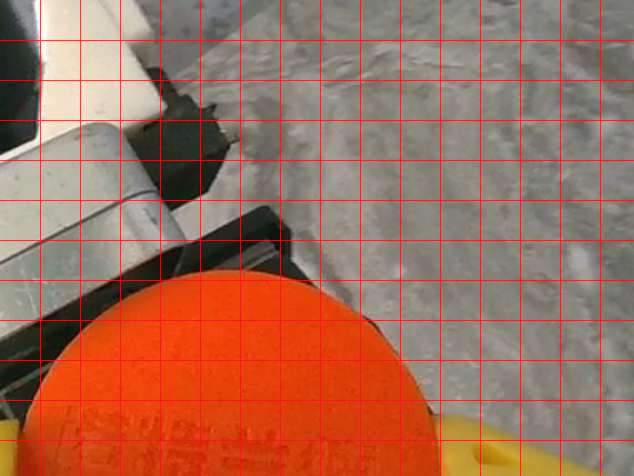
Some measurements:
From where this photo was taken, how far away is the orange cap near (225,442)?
8.1 cm.

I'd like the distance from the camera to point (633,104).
53.0 cm.

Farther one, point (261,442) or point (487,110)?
Point (487,110).

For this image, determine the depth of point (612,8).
58.5 cm.

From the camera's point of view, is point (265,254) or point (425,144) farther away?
Point (425,144).

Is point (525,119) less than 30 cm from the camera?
No.

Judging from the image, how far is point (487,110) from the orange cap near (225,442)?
52.5 cm.

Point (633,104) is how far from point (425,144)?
14.2 cm.

